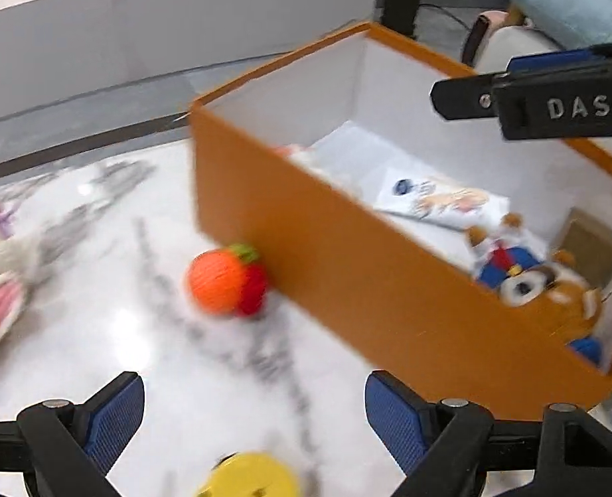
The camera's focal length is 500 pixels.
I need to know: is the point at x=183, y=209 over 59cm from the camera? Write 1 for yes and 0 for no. 0
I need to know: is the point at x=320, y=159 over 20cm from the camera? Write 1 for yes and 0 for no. 1
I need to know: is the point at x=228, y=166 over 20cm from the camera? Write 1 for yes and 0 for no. 1
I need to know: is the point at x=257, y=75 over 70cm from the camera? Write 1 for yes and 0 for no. 0
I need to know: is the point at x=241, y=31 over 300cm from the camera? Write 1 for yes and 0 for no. 0
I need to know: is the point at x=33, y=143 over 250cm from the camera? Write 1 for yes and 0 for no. 0
